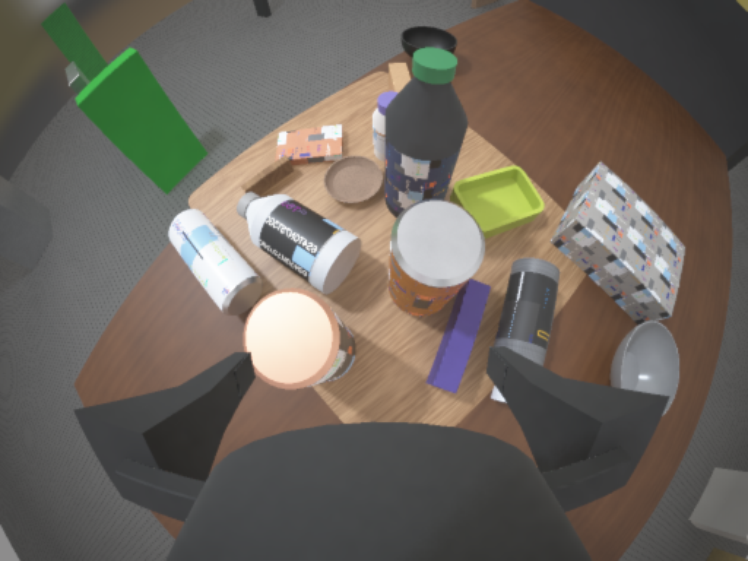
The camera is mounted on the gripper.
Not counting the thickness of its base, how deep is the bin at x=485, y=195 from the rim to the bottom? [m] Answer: about 0.020 m
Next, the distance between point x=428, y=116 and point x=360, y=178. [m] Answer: about 0.169 m
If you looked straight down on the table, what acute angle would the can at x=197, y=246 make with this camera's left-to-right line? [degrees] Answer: about 43°
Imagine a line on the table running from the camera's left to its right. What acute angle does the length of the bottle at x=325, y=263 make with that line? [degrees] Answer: about 34°
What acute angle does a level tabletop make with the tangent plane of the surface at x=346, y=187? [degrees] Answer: about 0°
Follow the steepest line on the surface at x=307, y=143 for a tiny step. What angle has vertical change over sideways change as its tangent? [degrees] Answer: about 0°
